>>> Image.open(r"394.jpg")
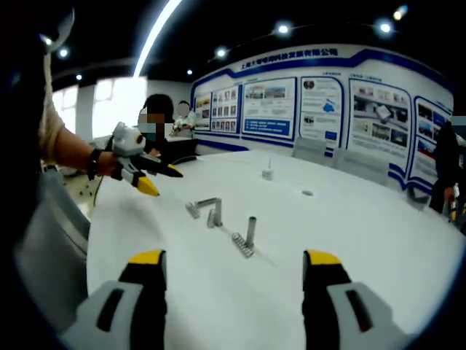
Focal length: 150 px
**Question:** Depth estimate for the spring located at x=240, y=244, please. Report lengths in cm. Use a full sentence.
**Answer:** Measured from the camera, the spring located at x=240, y=244 is 24.3 cm away.

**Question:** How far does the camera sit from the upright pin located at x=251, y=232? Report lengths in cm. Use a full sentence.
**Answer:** The distance from the camera to the upright pin located at x=251, y=232 is 22.8 cm.

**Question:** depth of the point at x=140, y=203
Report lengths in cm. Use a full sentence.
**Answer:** In this image, the depth of the point at x=140, y=203 is roughly 34.4 cm.

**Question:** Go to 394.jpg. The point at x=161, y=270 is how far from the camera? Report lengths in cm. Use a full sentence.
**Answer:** Measured from the camera, the point at x=161, y=270 is 11.0 cm away.

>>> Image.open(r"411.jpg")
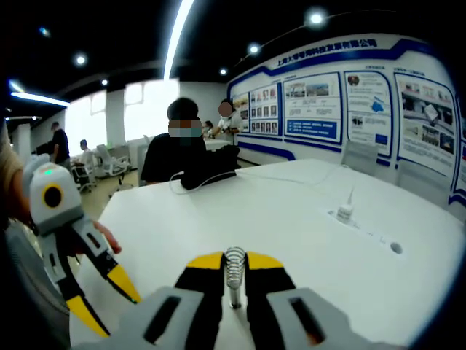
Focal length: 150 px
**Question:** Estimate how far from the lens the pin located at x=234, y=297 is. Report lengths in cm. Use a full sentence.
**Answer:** The camera depth at the pin located at x=234, y=297 is 12.8 cm.

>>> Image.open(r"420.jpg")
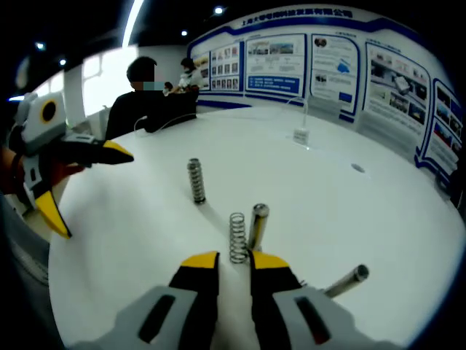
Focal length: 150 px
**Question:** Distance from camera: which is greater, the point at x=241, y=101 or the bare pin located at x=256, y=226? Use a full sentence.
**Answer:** In terms of distance to the camera, between the point at x=241, y=101 and the bare pin located at x=256, y=226 the larger belongs to the point at x=241, y=101.

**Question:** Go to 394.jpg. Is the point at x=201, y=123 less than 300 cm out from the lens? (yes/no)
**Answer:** no

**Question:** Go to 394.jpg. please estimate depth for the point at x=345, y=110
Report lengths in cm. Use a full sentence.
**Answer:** Along the camera's viewing axis, the point at x=345, y=110 is 146.6 cm out.

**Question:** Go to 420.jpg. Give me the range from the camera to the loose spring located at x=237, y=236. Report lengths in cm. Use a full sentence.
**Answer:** The z-distance from the camera to the loose spring located at x=237, y=236 is 14.6 cm.

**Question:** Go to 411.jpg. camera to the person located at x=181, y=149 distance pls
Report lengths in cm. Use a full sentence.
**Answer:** From the lens, the person located at x=181, y=149 is about 86.4 cm away.

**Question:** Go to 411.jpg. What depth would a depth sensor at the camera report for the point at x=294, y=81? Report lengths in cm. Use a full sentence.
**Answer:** The z-distance from the camera to the point at x=294, y=81 is 208.0 cm.

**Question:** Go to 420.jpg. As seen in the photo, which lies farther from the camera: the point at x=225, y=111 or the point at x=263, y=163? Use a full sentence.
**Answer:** Depth comparison of the point at x=225, y=111 and the point at x=263, y=163: the farther is the point at x=225, y=111.

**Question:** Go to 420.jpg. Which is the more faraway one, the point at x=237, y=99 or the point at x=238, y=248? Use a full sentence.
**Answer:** Looking at the point at x=237, y=99 and the point at x=238, y=248, the one further back is the point at x=237, y=99.

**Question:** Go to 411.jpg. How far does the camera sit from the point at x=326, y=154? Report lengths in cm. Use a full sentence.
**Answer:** The depth of the point at x=326, y=154 is 197.3 cm.

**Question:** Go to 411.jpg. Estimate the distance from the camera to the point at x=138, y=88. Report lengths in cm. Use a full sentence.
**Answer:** The photo places the point at x=138, y=88 at a depth of 315.2 cm.

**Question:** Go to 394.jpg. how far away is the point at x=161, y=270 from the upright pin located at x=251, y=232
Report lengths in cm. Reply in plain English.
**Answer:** Straight-line distance, the upright pin located at x=251, y=232 to the point at x=161, y=270: 15.0 cm.

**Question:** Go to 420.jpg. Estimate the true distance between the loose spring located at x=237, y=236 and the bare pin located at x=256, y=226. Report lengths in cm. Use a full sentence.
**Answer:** The vector from the loose spring located at x=237, y=236 to the bare pin located at x=256, y=226 has a length of 5.0 cm.

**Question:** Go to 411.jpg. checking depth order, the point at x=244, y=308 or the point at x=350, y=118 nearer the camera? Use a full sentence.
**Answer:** Between the point at x=244, y=308 and the point at x=350, y=118, the one that comes first in depth is the point at x=244, y=308.

